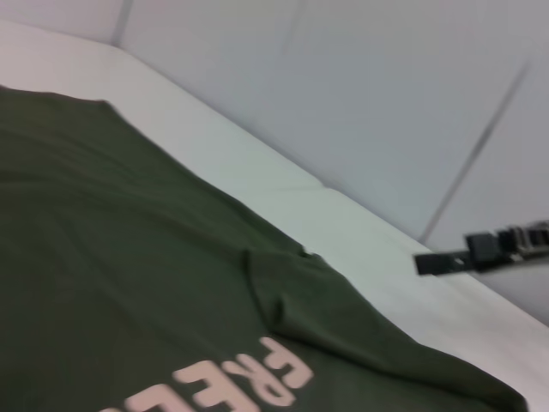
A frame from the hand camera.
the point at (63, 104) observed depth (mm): 681
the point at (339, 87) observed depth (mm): 908
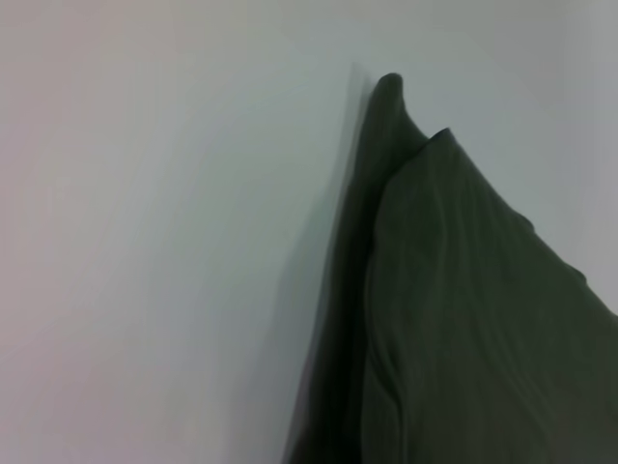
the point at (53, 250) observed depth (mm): 170
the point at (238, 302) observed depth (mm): 209
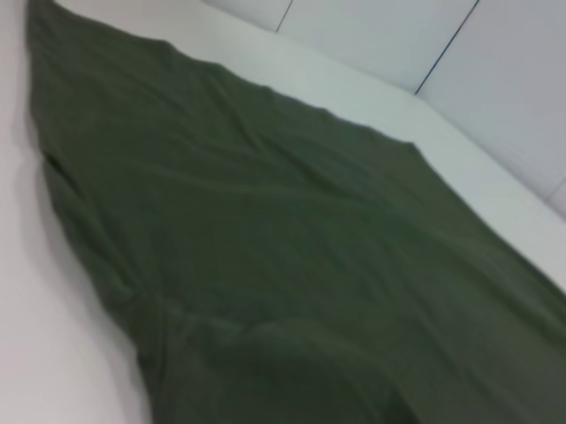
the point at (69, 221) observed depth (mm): 277
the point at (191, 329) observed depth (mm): 248
